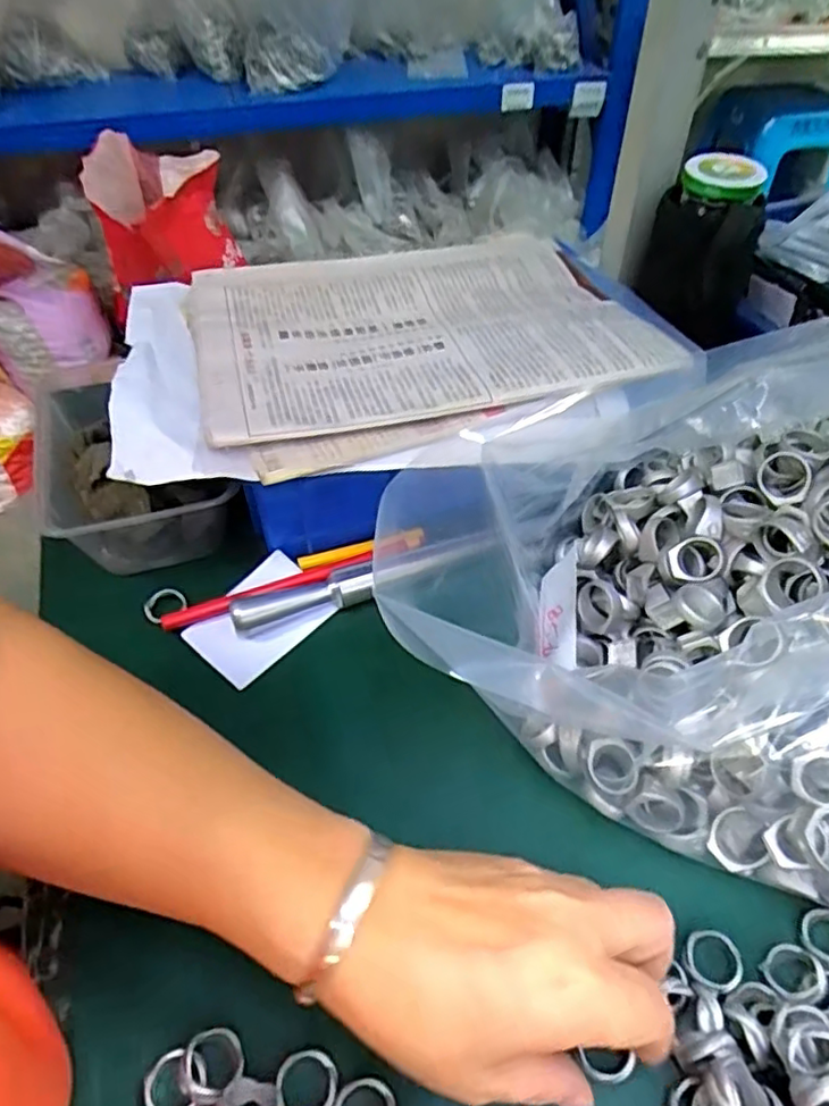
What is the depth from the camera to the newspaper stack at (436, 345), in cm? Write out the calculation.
Opposite edges: (201, 426), (690, 354)
Actual span across the line of sight ≈ 31.1 cm
Apparent span = sqrt((690 - 201)^2 + (426 - 354)^2) = 494 px
Focal length ≈ 700 px
Depth = focal length * actual span / apparent span = 700 * 31.1 / 494 = 44.1 cm
